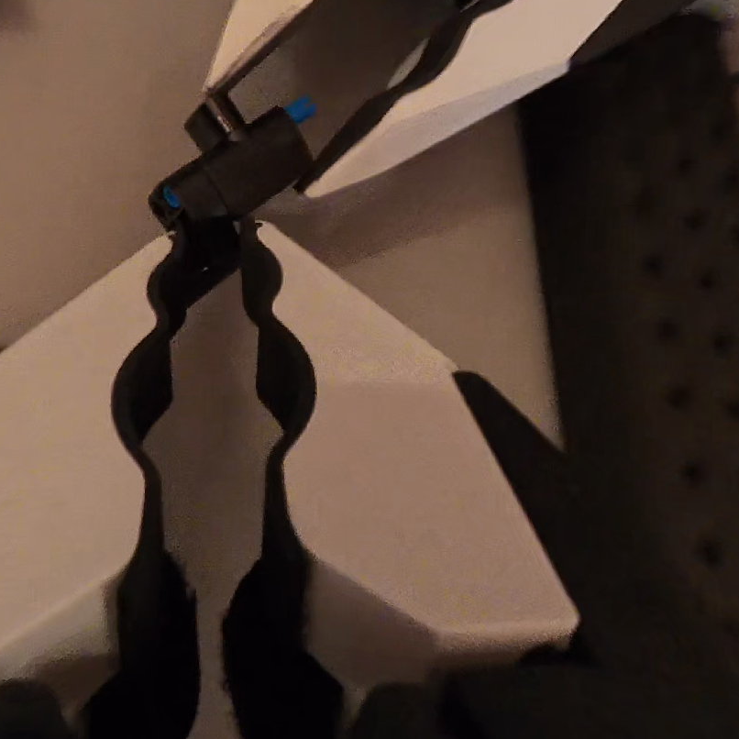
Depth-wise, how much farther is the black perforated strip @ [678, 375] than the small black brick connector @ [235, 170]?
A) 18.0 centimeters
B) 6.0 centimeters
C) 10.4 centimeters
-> C
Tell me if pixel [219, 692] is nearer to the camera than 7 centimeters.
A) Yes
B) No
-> B
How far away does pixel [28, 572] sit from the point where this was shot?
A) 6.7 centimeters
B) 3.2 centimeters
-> A
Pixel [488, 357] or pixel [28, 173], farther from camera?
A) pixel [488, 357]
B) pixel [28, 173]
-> A
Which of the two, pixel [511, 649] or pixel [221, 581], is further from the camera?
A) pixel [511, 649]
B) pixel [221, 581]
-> B
